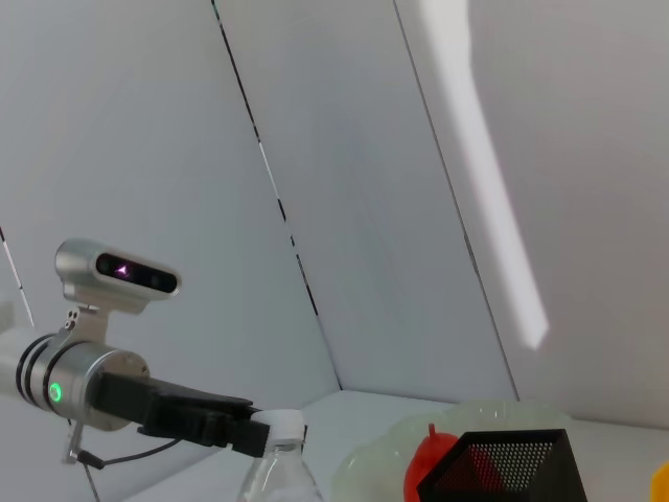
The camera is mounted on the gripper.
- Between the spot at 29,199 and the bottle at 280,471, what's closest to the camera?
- the bottle at 280,471
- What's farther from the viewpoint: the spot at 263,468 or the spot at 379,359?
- the spot at 379,359
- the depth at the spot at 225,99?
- about 40.5 inches
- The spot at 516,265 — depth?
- about 26.7 inches
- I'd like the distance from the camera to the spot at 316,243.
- about 39.6 inches
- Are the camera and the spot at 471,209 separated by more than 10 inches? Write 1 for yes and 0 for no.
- 1
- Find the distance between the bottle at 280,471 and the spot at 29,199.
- about 25.4 inches
